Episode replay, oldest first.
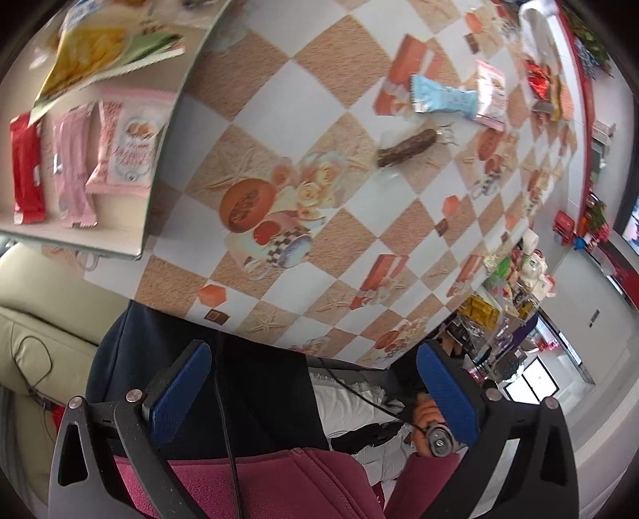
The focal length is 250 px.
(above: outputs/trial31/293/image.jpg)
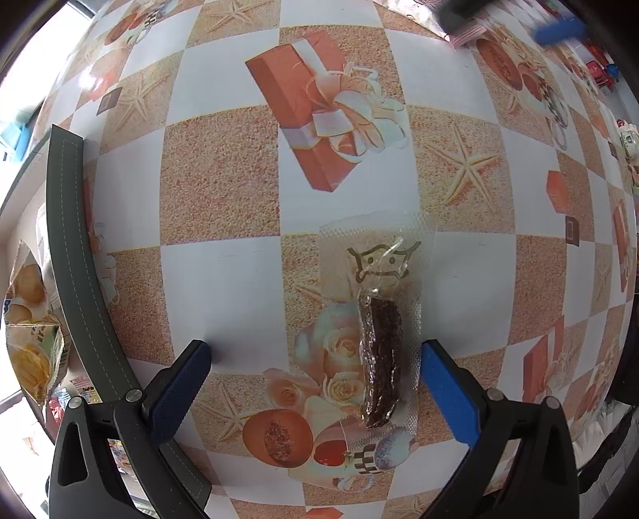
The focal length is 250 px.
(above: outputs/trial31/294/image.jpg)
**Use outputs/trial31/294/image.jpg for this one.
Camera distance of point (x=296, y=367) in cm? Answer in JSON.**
{"result_cm": 11.3}

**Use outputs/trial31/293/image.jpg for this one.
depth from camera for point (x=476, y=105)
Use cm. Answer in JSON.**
{"result_cm": 17.5}

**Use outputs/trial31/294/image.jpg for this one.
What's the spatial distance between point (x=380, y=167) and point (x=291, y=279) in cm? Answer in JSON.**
{"result_cm": 6.5}

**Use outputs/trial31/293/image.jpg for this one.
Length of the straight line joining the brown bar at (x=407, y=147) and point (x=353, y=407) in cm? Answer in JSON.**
{"result_cm": 126.8}

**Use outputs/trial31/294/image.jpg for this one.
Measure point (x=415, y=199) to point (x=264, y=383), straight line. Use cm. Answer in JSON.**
{"result_cm": 11.5}

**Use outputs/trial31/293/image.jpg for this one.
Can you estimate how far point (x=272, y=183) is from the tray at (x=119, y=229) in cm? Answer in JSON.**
{"result_cm": 13.9}

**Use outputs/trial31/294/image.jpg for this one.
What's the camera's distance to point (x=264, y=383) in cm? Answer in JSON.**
{"result_cm": 11.4}

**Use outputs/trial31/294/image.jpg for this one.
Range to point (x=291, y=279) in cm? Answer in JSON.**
{"result_cm": 10.8}

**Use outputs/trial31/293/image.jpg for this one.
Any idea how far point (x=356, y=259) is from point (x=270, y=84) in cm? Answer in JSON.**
{"result_cm": 20.4}

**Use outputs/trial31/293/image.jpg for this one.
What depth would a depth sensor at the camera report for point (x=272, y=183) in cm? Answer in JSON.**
{"result_cm": 19.2}

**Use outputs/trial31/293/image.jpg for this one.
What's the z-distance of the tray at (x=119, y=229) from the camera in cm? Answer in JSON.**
{"result_cm": 15.7}

